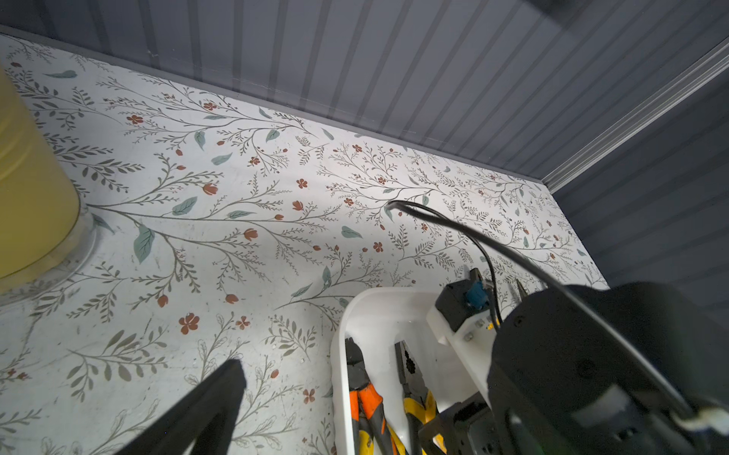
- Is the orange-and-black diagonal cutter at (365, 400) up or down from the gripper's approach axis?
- The gripper should go down.
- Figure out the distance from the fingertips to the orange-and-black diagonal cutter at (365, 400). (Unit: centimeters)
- Distance is 16.6cm.
